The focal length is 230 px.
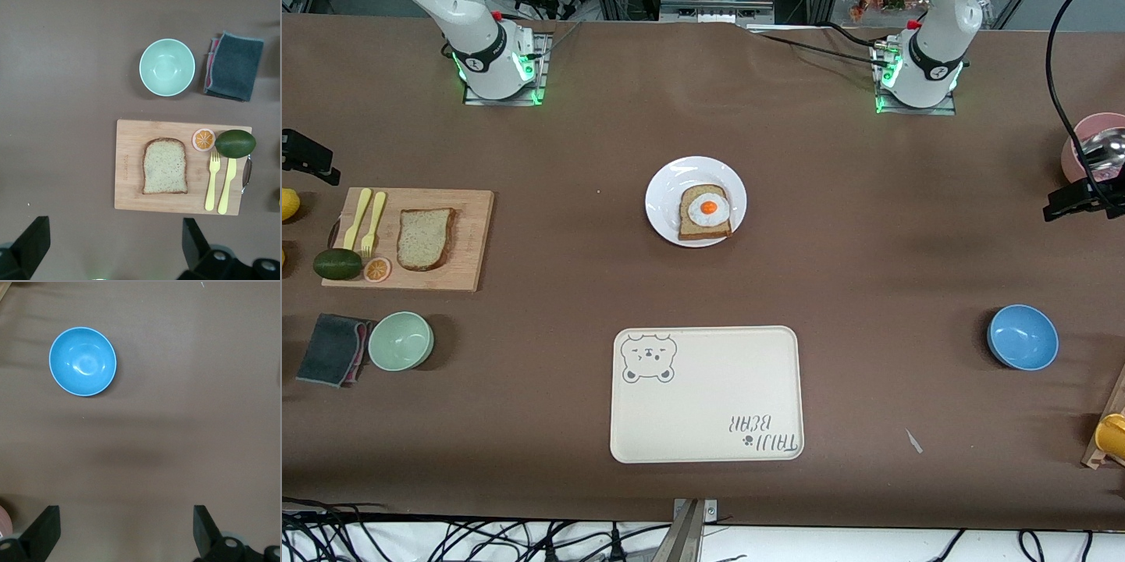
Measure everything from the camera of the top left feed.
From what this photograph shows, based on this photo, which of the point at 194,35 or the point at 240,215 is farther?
the point at 240,215

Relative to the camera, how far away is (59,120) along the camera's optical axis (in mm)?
567

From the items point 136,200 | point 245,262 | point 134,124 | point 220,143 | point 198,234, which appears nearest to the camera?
point 198,234

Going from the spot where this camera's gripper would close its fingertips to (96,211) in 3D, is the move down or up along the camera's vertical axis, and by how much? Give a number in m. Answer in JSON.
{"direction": "down", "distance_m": 0.136}

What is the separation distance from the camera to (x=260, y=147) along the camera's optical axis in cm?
57.7

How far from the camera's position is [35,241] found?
0.411 ft

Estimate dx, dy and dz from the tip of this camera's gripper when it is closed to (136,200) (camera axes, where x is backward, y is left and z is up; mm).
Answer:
(-432, -7, -100)

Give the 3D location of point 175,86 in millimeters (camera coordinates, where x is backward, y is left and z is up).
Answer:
(-518, -82, 123)

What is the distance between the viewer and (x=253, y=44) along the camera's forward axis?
51.6 cm

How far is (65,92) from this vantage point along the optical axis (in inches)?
21.80

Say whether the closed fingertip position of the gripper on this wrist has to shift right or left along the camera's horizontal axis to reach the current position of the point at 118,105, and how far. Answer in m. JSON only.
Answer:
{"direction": "left", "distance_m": 0.039}

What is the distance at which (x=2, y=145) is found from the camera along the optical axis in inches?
22.91

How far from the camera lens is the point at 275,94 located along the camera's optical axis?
21.69 inches

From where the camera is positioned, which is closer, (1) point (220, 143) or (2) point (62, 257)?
(1) point (220, 143)

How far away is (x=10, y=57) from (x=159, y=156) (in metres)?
0.435

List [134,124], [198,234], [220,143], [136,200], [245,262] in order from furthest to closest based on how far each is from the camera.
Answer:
[245,262] → [136,200] → [134,124] → [220,143] → [198,234]

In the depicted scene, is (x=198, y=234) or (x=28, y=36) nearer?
(x=198, y=234)

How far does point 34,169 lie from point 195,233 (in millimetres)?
564

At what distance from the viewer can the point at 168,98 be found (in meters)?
0.556

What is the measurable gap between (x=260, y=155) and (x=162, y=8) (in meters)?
0.430

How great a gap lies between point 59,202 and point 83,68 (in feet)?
1.179

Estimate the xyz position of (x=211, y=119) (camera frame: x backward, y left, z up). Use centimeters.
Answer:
(-56.4, -17.5, 5.1)

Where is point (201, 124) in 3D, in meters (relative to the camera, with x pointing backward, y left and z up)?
(-0.554, -0.149, 0.038)

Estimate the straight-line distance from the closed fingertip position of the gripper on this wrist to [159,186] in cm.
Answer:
41.3

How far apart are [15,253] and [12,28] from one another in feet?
1.895

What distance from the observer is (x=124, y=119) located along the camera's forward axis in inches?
22.31

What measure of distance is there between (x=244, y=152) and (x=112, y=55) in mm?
378
